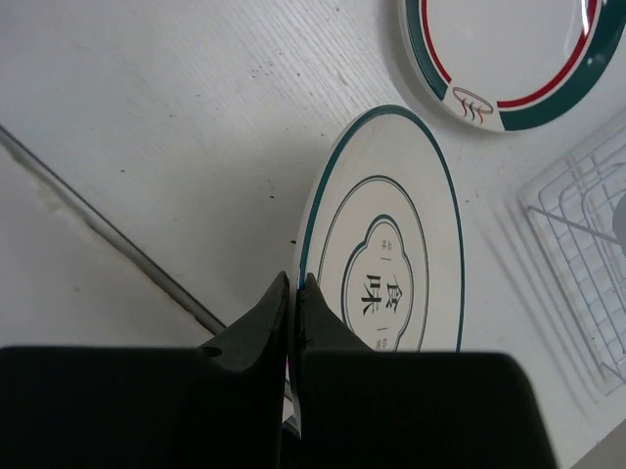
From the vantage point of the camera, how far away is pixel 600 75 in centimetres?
31.8

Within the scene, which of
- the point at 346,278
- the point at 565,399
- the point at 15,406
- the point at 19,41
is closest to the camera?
the point at 15,406

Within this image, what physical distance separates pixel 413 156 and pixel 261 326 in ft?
0.507

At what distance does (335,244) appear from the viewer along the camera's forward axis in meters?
0.182

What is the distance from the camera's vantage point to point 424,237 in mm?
234

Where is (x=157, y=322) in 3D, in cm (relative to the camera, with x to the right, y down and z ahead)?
(-12.8, 6.8, 31.4)

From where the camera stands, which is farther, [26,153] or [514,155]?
[514,155]

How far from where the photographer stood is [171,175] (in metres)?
0.292

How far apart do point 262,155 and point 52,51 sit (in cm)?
15.7

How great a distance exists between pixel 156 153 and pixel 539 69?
0.331 meters

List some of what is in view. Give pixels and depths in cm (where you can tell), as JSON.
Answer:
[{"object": "white plate", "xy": [391, 244], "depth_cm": 21.6}, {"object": "white wire dish rack", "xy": [577, 244]}]

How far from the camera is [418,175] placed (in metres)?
0.220

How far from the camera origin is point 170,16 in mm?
265

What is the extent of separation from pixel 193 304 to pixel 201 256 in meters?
0.043

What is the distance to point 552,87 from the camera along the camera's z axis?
32.4 cm

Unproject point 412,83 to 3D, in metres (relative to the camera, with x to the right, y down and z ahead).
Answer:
(0.081, -0.129, 0.314)

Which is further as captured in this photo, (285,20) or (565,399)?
(565,399)

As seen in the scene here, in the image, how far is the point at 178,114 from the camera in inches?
11.12
